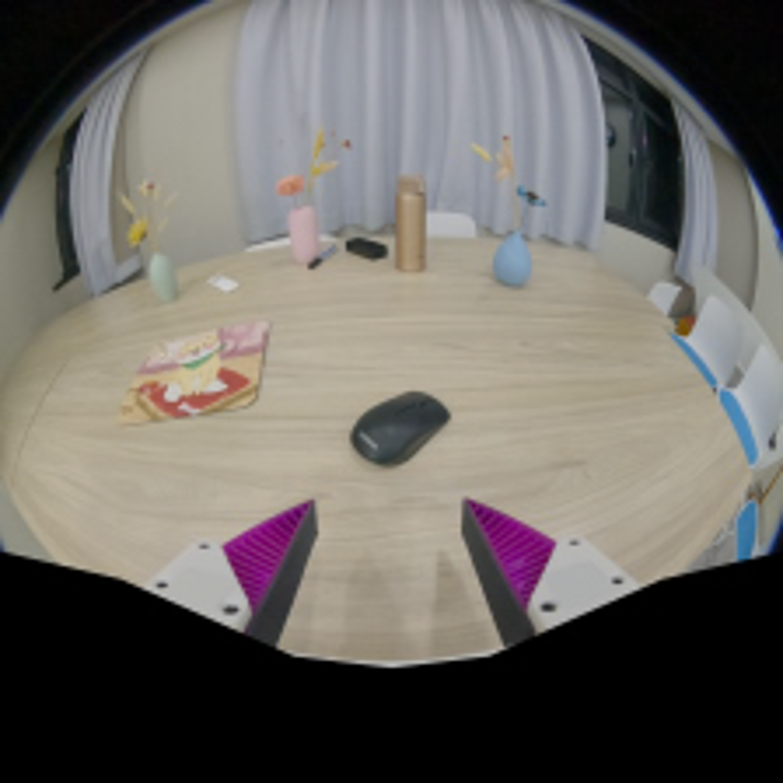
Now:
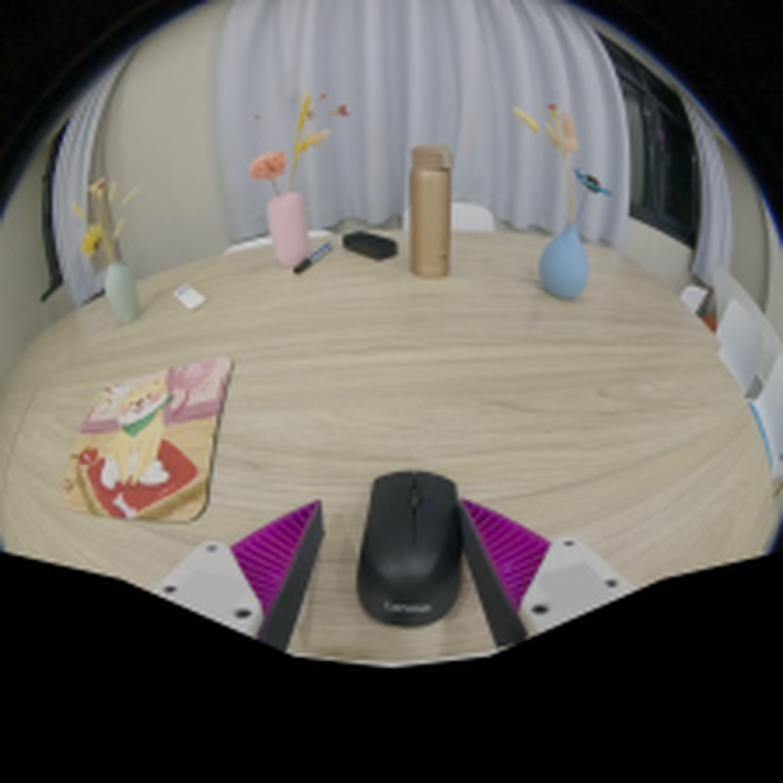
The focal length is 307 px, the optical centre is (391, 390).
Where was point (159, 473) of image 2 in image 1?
[218, 385]
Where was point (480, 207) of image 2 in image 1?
[463, 216]
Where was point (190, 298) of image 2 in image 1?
[225, 284]
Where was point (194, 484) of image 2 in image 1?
[247, 387]
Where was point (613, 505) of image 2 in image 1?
[522, 403]
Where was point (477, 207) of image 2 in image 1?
[460, 216]
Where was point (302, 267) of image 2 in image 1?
[314, 264]
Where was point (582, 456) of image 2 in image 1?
[500, 375]
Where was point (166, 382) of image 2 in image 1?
[217, 336]
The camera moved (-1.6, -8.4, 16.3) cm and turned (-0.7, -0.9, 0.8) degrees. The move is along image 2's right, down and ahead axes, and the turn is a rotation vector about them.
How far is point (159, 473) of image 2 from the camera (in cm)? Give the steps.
Match in image 1: (218, 385)
Lens distortion: too large to triangulate
Depth ≈ 20.8 cm
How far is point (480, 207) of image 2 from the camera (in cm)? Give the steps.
Match in image 1: (463, 216)
Lens distortion: too large to triangulate
Depth ≈ 97.2 cm
